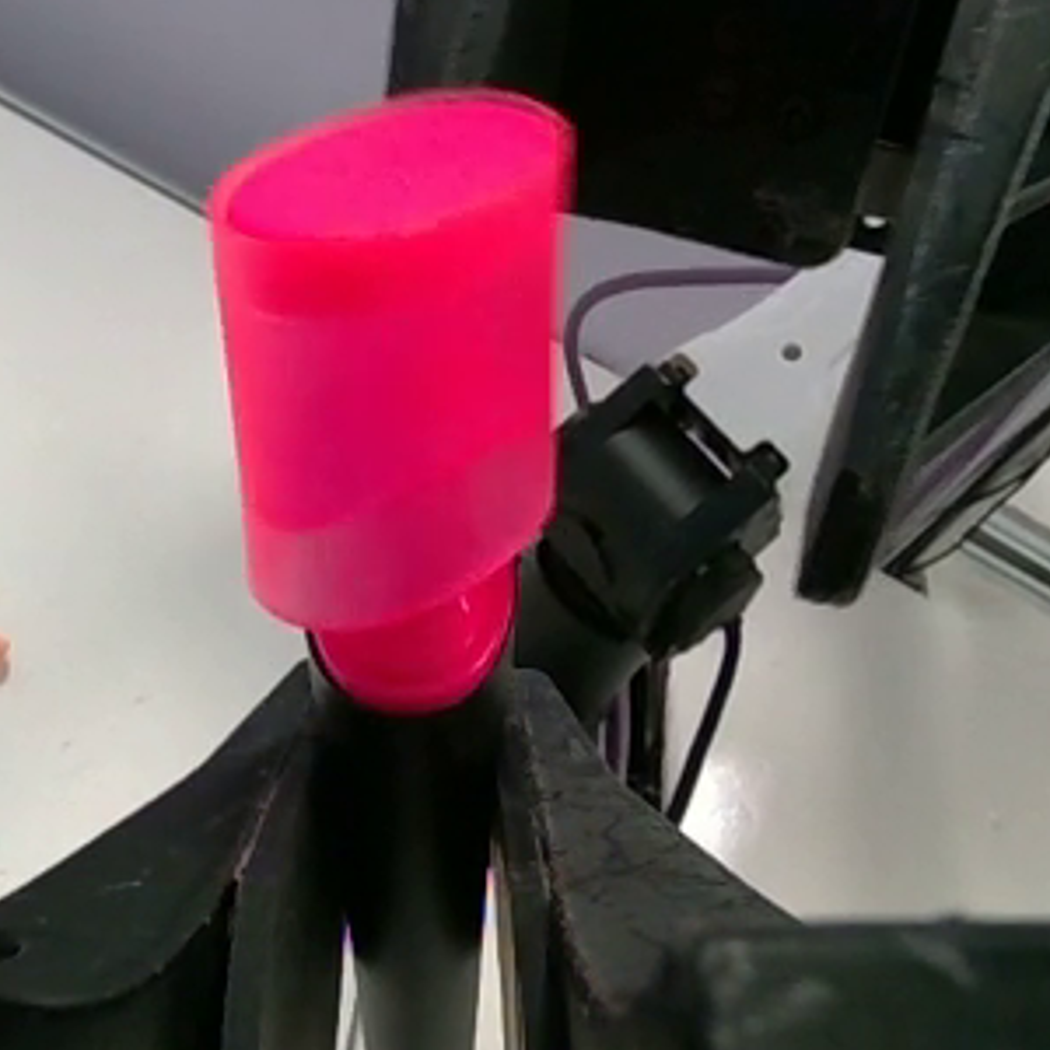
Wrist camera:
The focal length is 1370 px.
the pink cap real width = 2.2 centimetres
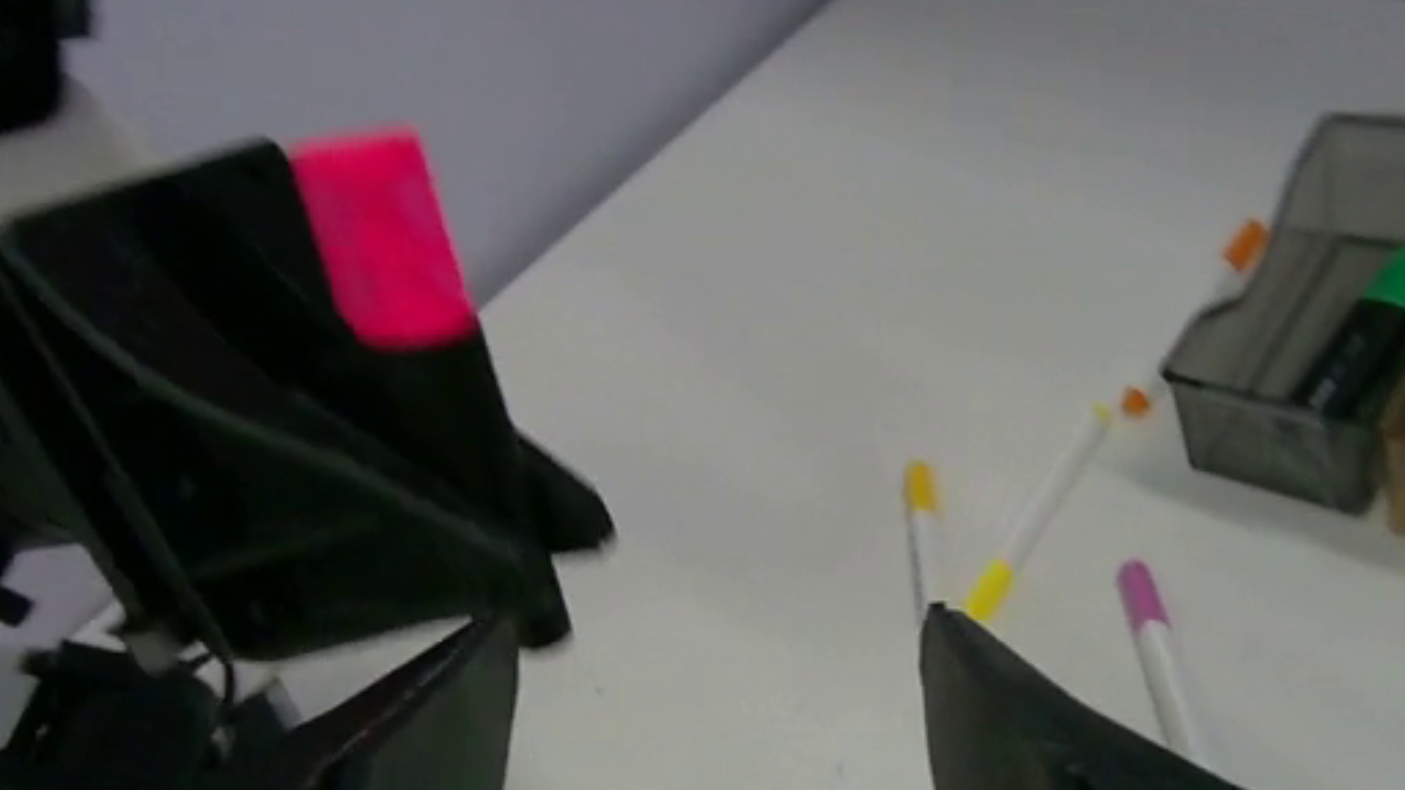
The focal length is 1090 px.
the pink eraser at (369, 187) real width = 2.2 centimetres
